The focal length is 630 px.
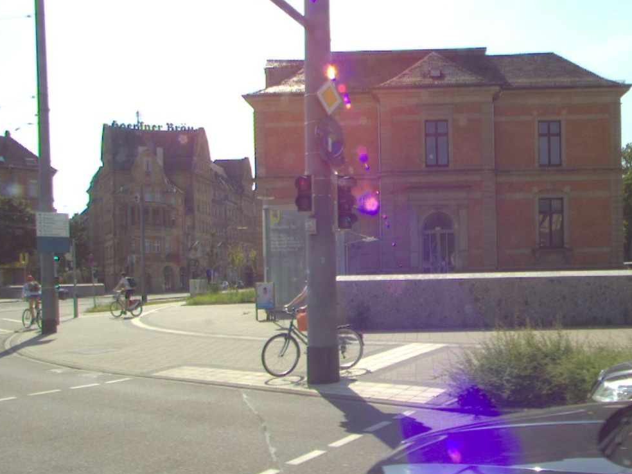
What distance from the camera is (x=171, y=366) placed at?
41.4ft

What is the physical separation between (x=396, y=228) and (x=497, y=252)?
5662 millimetres

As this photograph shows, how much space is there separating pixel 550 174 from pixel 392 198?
339 inches

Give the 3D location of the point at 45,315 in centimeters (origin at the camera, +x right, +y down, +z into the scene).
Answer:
(-857, 246, 2159)

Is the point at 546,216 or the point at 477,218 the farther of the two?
the point at 546,216

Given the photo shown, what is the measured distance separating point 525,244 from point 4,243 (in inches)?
2694

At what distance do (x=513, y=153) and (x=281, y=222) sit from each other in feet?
47.8

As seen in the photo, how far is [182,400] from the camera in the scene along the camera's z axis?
29.5ft

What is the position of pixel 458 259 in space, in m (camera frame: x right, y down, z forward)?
(7.60, 1.09, 32.82)

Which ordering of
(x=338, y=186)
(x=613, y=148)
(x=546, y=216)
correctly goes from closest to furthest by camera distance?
(x=338, y=186), (x=613, y=148), (x=546, y=216)

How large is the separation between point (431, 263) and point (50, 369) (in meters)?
28.1

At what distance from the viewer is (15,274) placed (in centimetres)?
8537

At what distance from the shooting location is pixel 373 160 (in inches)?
1364

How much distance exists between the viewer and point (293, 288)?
1019 inches

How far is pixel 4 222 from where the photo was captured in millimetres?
74782

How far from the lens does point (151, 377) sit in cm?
1166

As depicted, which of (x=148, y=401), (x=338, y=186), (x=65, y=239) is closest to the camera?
(x=148, y=401)

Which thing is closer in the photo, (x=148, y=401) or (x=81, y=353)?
(x=148, y=401)

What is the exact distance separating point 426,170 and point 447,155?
6.61 metres

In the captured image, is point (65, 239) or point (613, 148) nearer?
point (65, 239)

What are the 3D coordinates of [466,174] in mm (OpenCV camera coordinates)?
(8007, -3210, 32884)

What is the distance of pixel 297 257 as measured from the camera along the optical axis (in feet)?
85.0

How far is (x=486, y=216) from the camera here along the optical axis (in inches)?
1285
